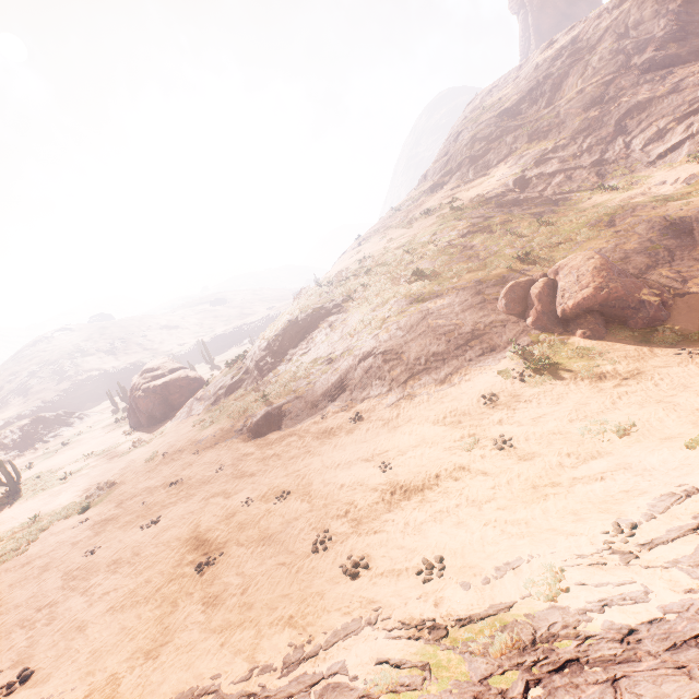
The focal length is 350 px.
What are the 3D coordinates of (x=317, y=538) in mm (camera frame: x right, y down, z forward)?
(-854, 5024, 9266)

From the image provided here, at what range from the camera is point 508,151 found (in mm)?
33219

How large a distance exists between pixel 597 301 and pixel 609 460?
7238mm

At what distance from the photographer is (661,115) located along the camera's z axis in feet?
81.4

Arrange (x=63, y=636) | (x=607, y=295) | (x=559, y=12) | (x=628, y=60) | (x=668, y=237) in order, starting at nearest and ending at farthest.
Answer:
1. (x=63, y=636)
2. (x=607, y=295)
3. (x=668, y=237)
4. (x=628, y=60)
5. (x=559, y=12)

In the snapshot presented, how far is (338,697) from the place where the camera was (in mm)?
4496

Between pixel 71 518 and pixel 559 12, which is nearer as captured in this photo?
pixel 71 518

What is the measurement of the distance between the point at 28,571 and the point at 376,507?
46.2 ft

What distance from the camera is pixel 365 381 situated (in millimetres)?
16500

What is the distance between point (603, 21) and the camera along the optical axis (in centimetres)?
3769

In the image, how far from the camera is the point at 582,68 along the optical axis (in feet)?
112

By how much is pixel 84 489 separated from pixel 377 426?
1812 cm

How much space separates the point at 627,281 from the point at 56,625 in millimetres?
21378

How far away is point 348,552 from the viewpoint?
845 cm

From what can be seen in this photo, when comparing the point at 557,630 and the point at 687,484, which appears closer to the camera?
the point at 557,630

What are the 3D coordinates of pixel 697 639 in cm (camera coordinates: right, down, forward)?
(340, 283, 341)

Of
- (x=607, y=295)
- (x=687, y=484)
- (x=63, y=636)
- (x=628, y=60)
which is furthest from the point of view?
(x=628, y=60)

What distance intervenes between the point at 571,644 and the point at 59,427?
5622cm

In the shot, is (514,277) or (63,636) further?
(514,277)

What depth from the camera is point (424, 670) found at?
14.6ft

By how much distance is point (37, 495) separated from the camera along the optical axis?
22.6 meters

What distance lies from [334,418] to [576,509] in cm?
1038

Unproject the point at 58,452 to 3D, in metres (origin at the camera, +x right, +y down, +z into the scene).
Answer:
(-28.39, 10.07, 34.09)
